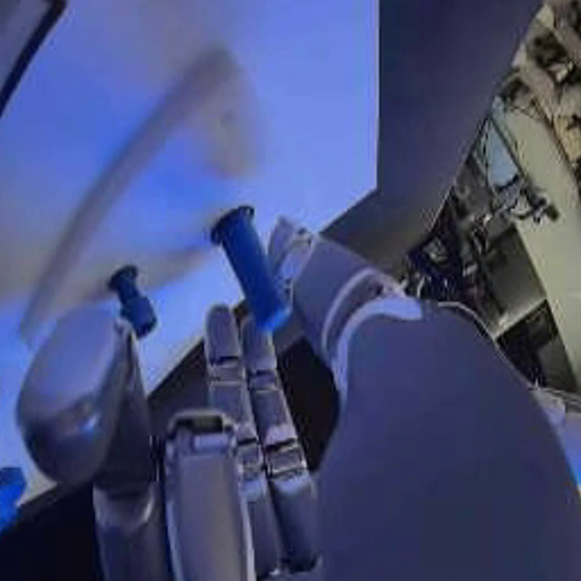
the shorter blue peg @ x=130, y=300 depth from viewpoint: 11.0 centimetres
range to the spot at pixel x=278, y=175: 14.1 centimetres
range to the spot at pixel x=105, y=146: 7.7 centimetres
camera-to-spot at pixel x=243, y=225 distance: 13.2 centimetres
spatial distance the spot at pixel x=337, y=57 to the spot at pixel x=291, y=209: 8.0 centimetres
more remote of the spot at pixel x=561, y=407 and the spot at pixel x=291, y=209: The spot at pixel x=561, y=407
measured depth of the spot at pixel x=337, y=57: 10.4 centimetres
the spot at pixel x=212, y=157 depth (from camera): 10.5 centimetres
